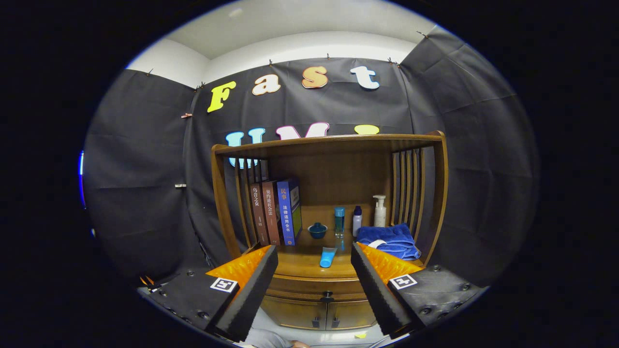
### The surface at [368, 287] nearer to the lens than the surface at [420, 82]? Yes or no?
yes

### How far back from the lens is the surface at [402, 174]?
52.1 centimetres

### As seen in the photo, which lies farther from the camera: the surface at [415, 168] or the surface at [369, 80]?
the surface at [369, 80]

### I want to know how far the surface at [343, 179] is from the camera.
64.9 centimetres

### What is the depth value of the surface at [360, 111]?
88.4 centimetres

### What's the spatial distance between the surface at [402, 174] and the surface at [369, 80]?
85.8 centimetres

